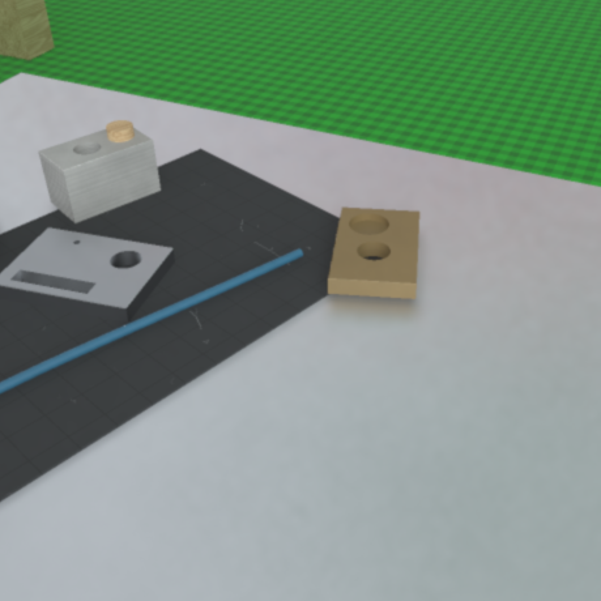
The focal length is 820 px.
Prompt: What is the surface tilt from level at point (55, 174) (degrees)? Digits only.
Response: 89

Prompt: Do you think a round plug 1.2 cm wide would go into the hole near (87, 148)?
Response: yes

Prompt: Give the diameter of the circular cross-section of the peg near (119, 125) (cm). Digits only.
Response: 2.0

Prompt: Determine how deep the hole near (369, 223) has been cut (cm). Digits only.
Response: 0.6

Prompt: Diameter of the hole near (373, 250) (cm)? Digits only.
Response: 2.3

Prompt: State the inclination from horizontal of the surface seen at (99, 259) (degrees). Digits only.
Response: 0

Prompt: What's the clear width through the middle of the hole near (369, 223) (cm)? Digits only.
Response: 2.9

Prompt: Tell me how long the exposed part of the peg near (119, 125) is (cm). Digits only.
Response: 0.9

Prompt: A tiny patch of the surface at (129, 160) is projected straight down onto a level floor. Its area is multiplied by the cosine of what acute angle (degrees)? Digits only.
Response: 90

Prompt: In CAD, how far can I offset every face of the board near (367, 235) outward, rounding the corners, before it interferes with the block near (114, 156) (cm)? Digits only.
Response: 14.9

